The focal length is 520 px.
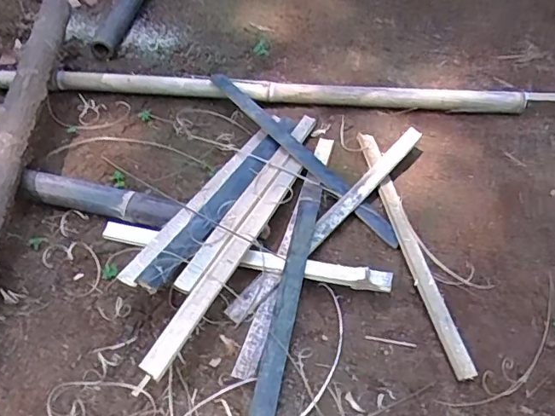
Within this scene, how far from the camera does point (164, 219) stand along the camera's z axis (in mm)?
763

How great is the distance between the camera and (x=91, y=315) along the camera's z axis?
699 mm

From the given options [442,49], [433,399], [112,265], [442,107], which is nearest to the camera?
[433,399]

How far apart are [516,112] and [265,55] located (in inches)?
19.48

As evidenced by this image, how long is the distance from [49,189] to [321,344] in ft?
1.514

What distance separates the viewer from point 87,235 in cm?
78.2

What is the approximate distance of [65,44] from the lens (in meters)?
1.040

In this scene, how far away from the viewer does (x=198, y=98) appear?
0.954m

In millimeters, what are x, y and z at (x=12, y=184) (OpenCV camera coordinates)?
(-377, -33, 747)

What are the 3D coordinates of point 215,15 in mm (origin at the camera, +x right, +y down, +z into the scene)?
(-133, -413, 1116)

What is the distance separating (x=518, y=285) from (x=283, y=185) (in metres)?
0.376

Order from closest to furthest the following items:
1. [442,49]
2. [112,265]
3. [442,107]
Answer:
[112,265], [442,107], [442,49]

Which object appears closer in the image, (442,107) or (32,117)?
(32,117)

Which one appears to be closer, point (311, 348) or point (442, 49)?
point (311, 348)

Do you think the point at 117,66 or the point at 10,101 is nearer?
the point at 10,101

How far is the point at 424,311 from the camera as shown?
0.713 meters

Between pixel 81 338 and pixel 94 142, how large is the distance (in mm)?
356

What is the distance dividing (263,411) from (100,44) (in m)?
0.740

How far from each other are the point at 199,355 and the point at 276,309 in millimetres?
116

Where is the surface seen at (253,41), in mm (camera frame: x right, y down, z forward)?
(-49, -347, 1080)

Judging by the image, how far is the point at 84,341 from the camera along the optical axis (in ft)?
2.218

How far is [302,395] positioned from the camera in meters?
0.636

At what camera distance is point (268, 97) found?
96.3cm
